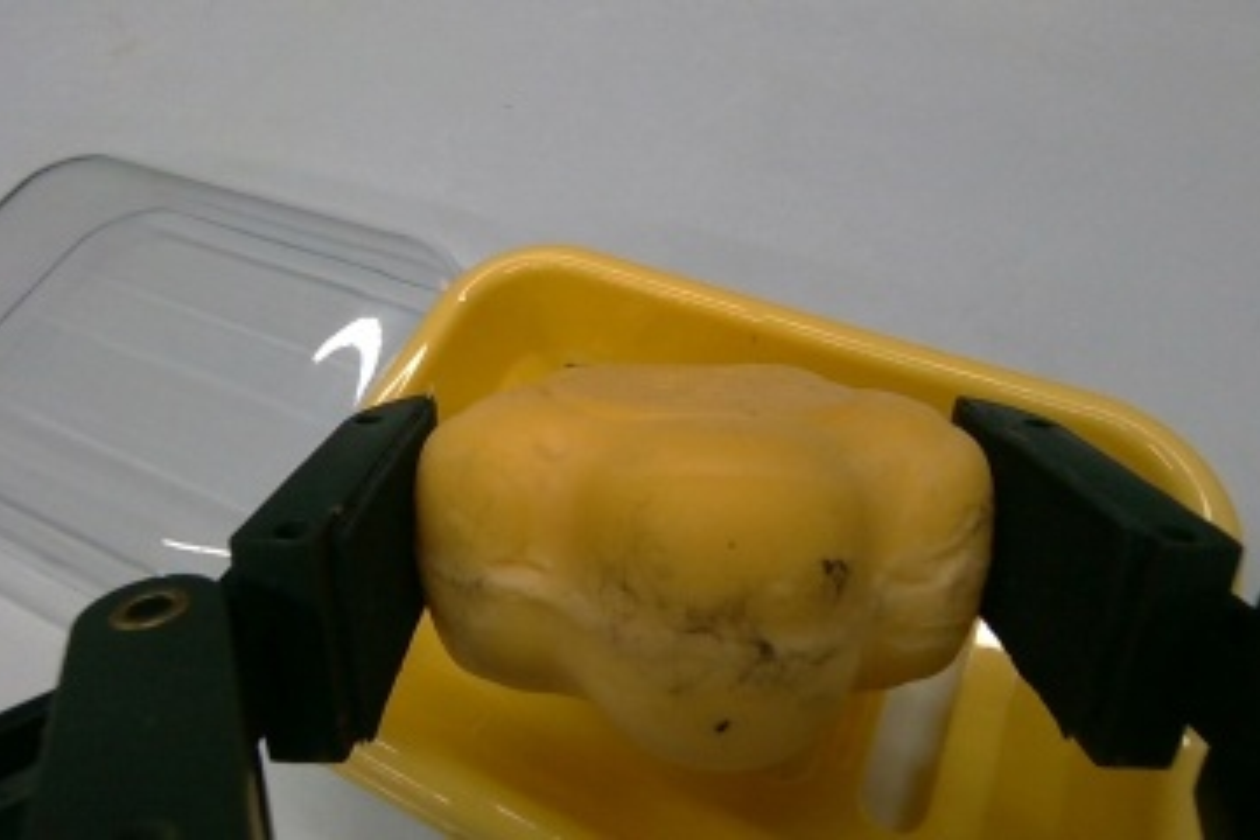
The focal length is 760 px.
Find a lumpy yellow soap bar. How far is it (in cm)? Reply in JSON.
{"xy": [705, 526], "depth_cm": 6.6}
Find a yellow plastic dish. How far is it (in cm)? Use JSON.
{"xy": [509, 740], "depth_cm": 12.1}
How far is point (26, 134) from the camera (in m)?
0.238
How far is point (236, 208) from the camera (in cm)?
20.9
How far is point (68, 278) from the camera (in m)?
0.203
